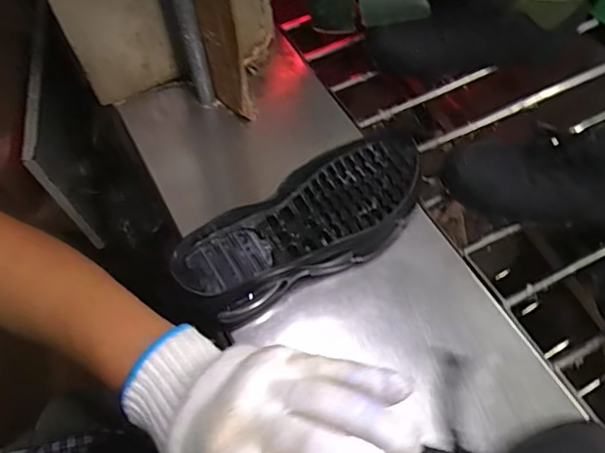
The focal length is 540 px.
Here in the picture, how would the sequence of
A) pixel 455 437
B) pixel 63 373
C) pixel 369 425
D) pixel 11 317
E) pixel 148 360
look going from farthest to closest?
pixel 63 373
pixel 11 317
pixel 148 360
pixel 455 437
pixel 369 425

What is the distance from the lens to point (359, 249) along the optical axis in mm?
521

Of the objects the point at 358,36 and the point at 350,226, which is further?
the point at 358,36

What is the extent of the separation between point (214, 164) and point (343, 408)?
50.6 centimetres

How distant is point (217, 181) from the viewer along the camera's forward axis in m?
0.745

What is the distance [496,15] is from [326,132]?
0.252 metres

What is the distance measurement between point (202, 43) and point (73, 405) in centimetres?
42.1

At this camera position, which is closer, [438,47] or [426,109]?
[438,47]

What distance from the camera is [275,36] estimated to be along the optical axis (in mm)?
680

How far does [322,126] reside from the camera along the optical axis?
0.725 m

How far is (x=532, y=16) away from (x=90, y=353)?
596mm

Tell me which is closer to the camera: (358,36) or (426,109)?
(358,36)

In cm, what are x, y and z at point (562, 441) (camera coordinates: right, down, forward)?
(16.8, 14.0, 34.7)

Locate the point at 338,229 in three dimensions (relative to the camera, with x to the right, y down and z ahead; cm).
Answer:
(3.6, 0.3, 53.9)

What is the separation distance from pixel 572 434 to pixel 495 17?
47.6cm

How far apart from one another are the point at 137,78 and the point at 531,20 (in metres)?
0.475

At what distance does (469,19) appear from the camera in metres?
0.644

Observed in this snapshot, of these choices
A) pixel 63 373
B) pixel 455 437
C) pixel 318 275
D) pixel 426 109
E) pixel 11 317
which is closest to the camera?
pixel 455 437

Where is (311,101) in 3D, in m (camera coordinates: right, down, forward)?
(0.011, -0.161, 0.691)

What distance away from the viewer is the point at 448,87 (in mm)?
713

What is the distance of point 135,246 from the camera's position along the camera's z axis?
2.687 feet

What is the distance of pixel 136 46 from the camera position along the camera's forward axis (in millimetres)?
615

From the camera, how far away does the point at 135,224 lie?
0.812m
